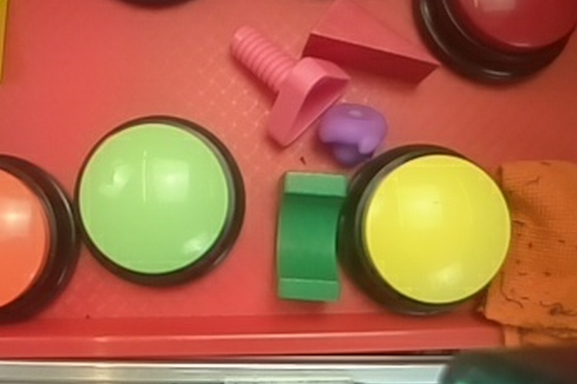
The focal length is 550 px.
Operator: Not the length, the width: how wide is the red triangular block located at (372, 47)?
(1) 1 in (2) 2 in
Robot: 1
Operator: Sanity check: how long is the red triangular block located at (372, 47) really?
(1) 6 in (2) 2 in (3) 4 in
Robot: 2
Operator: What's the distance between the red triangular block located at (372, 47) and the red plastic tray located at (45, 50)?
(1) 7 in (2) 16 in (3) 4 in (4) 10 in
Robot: 1
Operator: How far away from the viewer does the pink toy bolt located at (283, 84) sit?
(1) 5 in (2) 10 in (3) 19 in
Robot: 2
